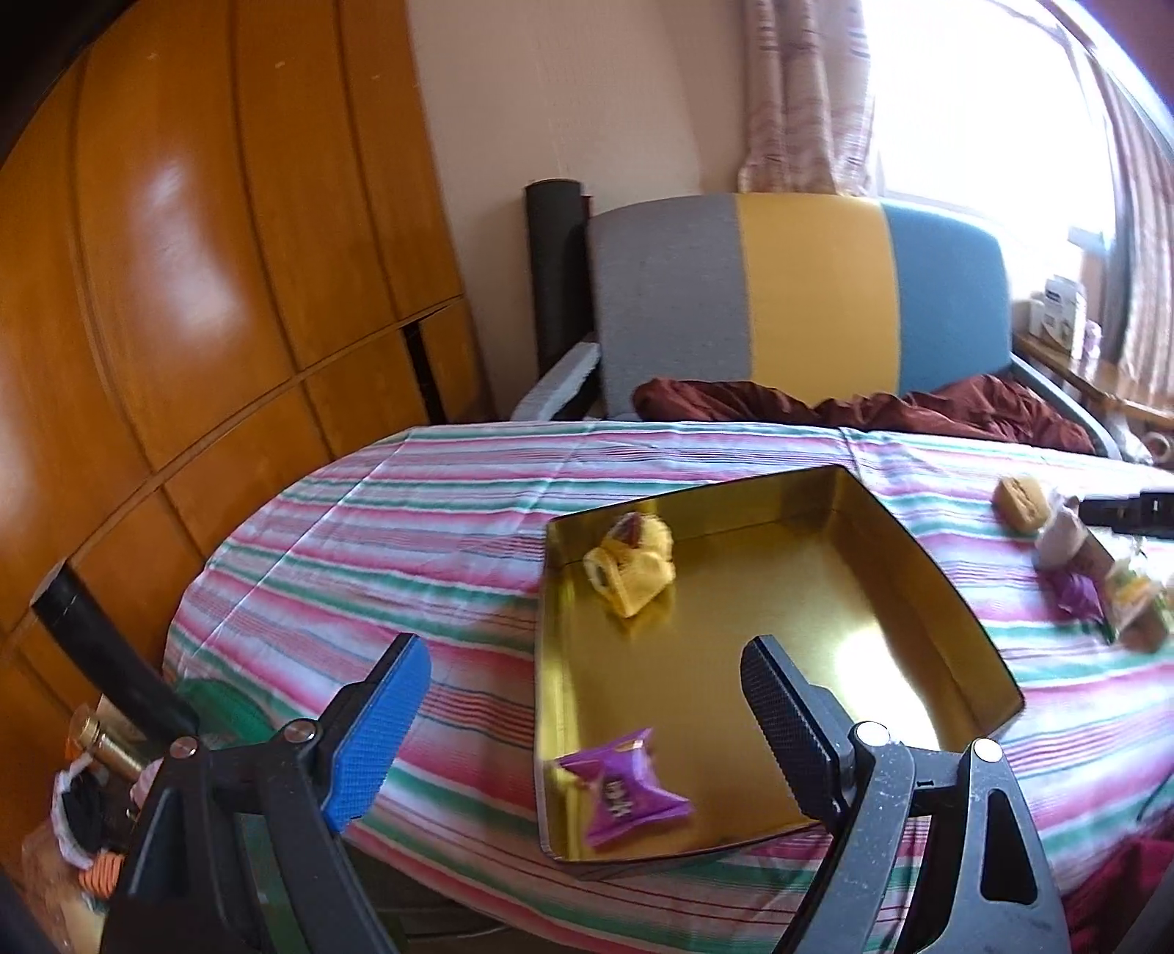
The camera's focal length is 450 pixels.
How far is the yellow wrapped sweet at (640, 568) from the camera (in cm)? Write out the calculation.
True span ~ 6.1 cm
Edge pixels: (607, 535), (662, 590)
Span in the image = sqrt((662 - 607)**2 + (590 - 535)**2) = 78 px
Depth = focal length * true span / span in the image = 450 * 6.1 / 78 = 35.2 cm
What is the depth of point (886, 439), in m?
0.474
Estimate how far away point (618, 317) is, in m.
1.033
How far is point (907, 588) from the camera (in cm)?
27.5
